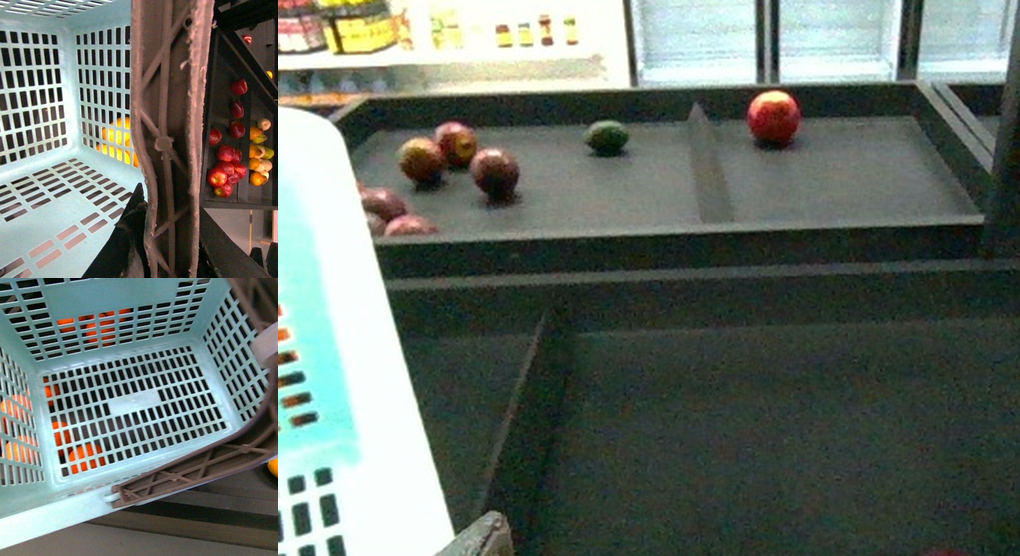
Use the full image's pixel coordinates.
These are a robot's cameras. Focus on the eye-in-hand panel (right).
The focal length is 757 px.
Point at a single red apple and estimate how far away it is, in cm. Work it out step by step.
Position in the image: (772, 116)
Edges: (746, 119), (801, 119)
Span in pixels = 801 - 746 = 55 px
Actual span ≈ 10.4 cm
Depth = focal length * actual span / span in pixels = 757 * 10.4 / 55 = 143.1 cm
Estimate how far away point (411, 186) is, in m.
1.331
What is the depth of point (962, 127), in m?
1.265
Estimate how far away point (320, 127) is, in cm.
30.0
